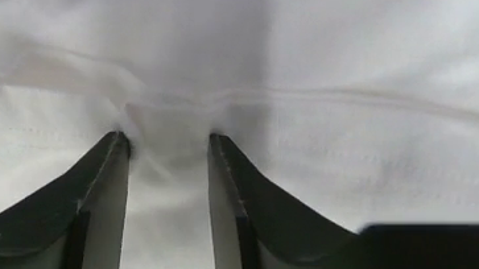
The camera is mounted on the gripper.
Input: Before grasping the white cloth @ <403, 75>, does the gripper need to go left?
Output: no
